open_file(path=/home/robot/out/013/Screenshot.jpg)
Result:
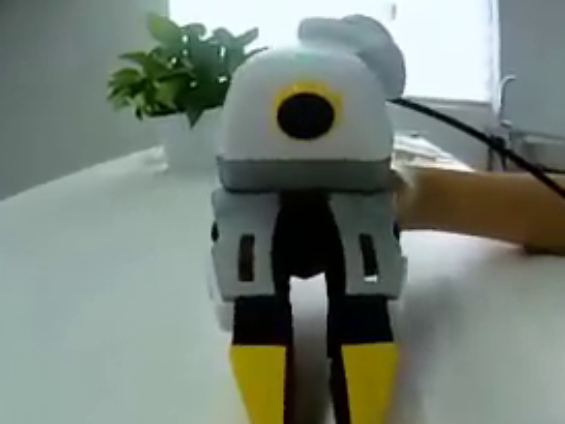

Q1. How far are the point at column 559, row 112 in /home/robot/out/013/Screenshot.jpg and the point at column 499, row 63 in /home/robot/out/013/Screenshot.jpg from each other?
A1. 0.42 m

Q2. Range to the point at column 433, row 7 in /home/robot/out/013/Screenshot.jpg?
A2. 2.12 m

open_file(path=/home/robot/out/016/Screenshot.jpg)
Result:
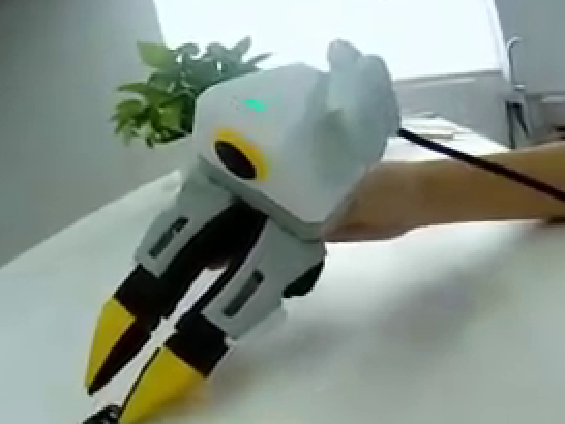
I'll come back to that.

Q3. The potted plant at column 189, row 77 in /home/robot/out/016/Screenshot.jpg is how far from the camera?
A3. 0.89 m

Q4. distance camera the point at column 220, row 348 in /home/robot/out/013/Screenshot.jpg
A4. 0.22 m

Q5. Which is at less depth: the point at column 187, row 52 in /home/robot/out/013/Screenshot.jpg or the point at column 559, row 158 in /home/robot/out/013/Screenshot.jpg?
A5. The point at column 187, row 52 in /home/robot/out/013/Screenshot.jpg

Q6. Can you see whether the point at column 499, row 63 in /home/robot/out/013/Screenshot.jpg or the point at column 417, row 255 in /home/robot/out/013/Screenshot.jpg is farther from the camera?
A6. The point at column 499, row 63 in /home/robot/out/013/Screenshot.jpg

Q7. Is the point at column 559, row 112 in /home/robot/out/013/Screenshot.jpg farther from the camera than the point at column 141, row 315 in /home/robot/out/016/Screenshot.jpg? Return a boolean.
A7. True

